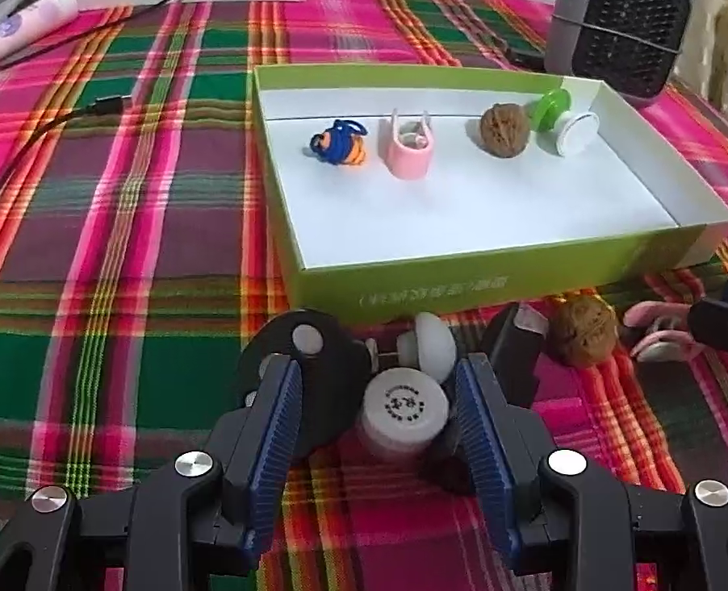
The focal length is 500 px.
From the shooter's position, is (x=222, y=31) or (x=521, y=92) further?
(x=222, y=31)

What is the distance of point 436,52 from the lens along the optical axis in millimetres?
358

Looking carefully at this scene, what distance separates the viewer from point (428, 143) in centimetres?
23.9

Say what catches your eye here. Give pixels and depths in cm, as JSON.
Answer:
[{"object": "plaid tablecloth", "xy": [54, 305], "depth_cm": 17.1}, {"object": "small white round container", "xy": [403, 406], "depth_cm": 14.9}]

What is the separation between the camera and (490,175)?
25.9 centimetres

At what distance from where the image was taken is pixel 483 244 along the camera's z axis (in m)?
0.224

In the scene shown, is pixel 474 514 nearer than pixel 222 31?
Yes

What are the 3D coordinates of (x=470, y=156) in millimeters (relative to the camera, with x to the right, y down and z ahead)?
(60, -78, 267)

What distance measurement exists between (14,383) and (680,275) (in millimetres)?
314

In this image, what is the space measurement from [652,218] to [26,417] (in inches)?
12.83

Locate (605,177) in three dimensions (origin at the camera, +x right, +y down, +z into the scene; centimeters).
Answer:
(15.1, -7.1, 27.9)

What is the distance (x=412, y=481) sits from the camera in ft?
0.500

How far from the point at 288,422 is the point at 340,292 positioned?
0.065m

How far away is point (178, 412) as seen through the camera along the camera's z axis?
156 millimetres

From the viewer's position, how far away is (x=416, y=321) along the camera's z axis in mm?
166

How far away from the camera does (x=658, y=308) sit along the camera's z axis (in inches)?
7.71

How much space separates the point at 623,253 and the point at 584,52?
208 mm
